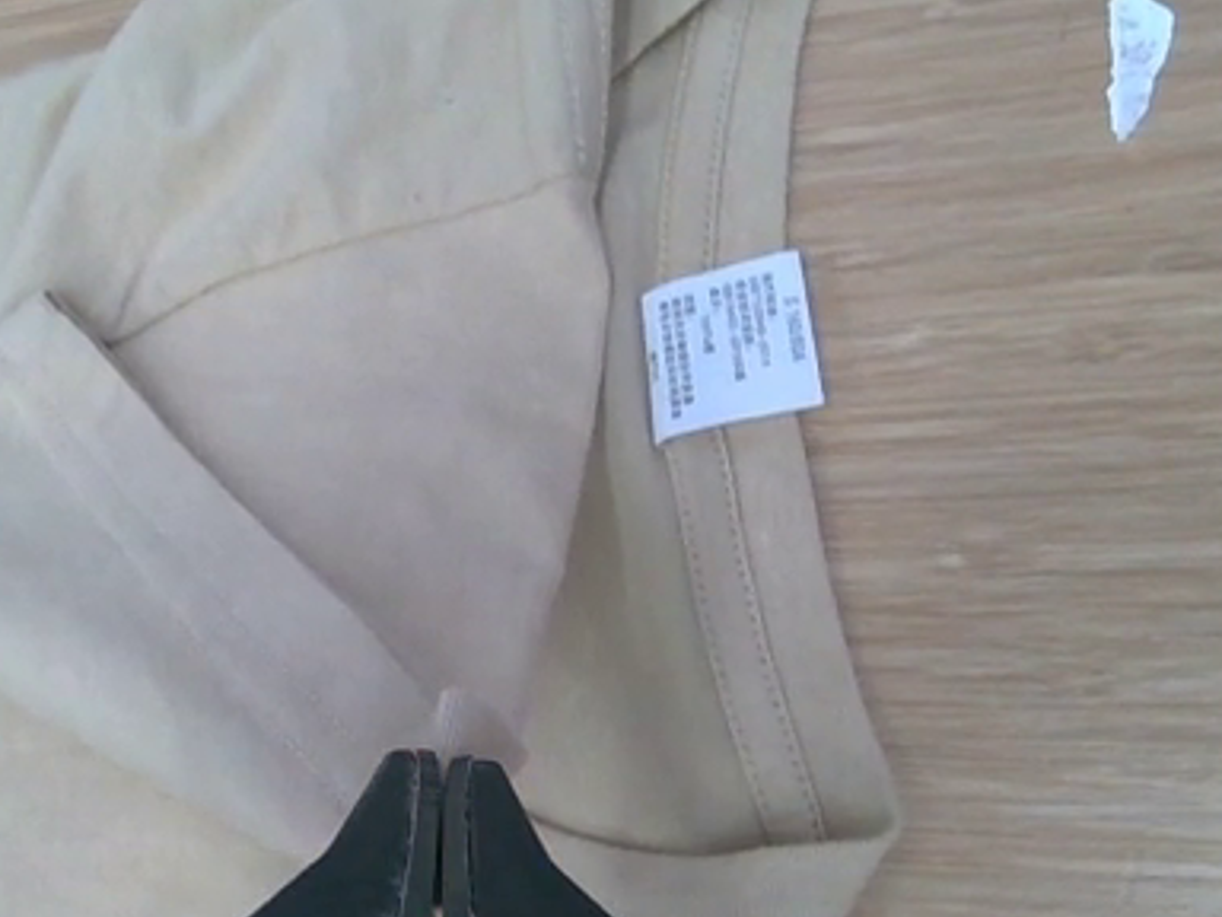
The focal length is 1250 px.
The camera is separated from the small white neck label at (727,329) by two hundred thirty-three millimetres.
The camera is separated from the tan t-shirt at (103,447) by two hundred sixty-seven millimetres.
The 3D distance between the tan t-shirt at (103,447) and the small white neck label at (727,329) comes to one hundred thirty-two millimetres.
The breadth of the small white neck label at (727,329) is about thirty-one millimetres.
